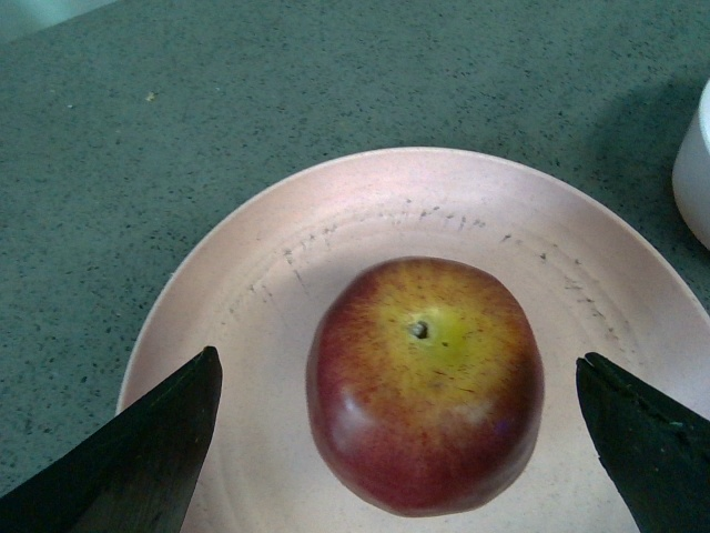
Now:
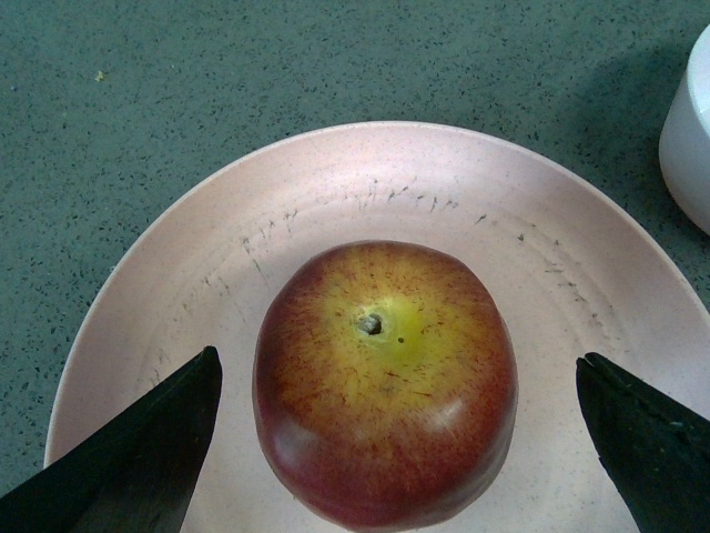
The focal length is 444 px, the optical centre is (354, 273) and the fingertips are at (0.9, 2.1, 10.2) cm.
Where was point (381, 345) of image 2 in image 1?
[428, 348]
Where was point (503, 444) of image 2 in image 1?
[532, 438]
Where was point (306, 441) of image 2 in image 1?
[364, 428]
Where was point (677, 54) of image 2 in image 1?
[690, 89]
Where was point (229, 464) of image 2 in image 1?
[273, 456]
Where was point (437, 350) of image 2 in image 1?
[478, 353]
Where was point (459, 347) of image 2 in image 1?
[497, 351]
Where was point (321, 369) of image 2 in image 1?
[378, 366]
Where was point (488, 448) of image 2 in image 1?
[521, 439]
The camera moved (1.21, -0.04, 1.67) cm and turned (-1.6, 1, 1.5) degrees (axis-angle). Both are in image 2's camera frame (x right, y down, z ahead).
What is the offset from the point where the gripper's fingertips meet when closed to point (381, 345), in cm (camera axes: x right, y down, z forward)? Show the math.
In image 1: (428, 348)
Lens distortion: small
Without the rotation = (428, 348) rotated by (1.6, -1, -1.5) degrees = (422, 333)
Parallax in x = 422 - 381 = 41 px
Pixels from centre = 422 - 354 = 68 px
Depth = (focal length × move right - pixels from centre × move ahead) / parallax = (444 × 1.21 - 68 × 1.67) / 41 = (537.24 - 113.56) / 41 = 423.68 / 41 = 10.3 cm
Right of the camera = (x - centre x) × depth / focal length = (381 - 354) × 10.3 / 444 = 0.6 cm
Down from the camera = (y - centre y) × depth / focal length = (345 - 273) × 10.3 / 444 = 1.7 cm
Offset = (right, down, depth) - fingertips = (0.6, 1.7, 10.3) - (0.9, 2.1, 10.2) = (-0.3, -0.4, 0.1) cm
If I closed now, would that point be between the fingertips? yes
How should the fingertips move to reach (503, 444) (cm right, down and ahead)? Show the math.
In image 1: (532, 438)
Lens distortion: small
Without the rotation = (532, 438) rotated by (1.6, -1, -1.5) degrees = (525, 418)
Parallax in y = 418 - 444 = -26 px
Pixels from centre = 418 - 273 = 145 px
Depth = (focal length × move down - pixels from centre × move ahead) / parallax = (444 × (-0.04) - 145 × 1.67) / (-26) = (-17.76 - 242.15) / (-26) = -259.91 / (-26) = 10.0 cm
Right of the camera = (x - centre x) × depth / focal length = (503 - 354) × 10.0 / 444 = 3.4 cm
Down from the camera = (y - centre y) × depth / focal length = (444 - 273) × 10.0 / 444 = 3.9 cm
Offset = (right, down, depth) - fingertips = (3.4, 3.9, 10.0) - (0.9, 2.1, 10.2) = (2.5, 1.8, -0.2) cm
If I closed now, would that point be between the fingertips? maybe
